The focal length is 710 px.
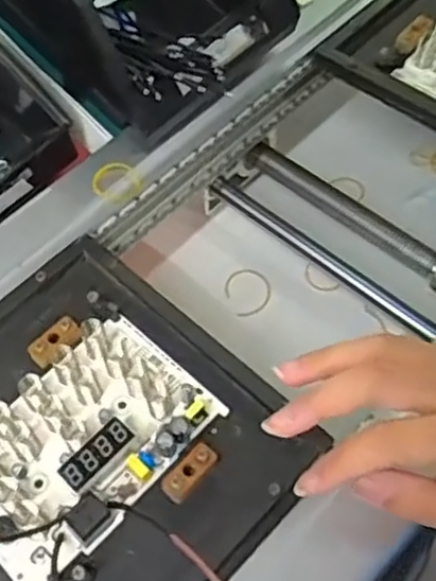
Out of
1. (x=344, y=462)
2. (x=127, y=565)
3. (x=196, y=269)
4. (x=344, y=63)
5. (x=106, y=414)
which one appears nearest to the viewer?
(x=344, y=462)

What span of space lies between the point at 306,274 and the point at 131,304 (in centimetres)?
18.4

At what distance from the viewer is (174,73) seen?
44.3cm

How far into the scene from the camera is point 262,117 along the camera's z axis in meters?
0.532

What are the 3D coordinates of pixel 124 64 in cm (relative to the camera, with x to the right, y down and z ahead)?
(-5.8, -13.9, 43.0)

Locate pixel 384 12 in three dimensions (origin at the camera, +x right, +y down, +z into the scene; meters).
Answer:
(0.128, -0.216, 0.555)

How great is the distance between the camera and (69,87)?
0.511 m

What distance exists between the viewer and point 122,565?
34.9cm

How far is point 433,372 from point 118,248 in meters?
0.251

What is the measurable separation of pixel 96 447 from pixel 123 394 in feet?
0.135

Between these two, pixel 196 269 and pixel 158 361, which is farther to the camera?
pixel 196 269

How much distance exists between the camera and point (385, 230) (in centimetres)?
53.7

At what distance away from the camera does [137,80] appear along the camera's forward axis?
438 mm

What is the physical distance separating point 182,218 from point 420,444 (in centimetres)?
34.1

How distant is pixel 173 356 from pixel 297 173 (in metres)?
0.223

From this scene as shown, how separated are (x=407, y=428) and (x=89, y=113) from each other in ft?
1.074

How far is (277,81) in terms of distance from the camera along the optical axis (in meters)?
0.524

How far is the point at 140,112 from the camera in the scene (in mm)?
465

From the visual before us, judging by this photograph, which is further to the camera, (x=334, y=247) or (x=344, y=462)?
(x=334, y=247)

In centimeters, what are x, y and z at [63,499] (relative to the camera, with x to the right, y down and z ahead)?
(-8.1, 10.8, 37.0)

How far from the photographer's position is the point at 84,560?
0.350m

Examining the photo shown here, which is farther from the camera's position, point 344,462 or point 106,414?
point 106,414

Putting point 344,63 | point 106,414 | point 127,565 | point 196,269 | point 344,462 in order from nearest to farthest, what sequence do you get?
point 344,462, point 127,565, point 106,414, point 344,63, point 196,269
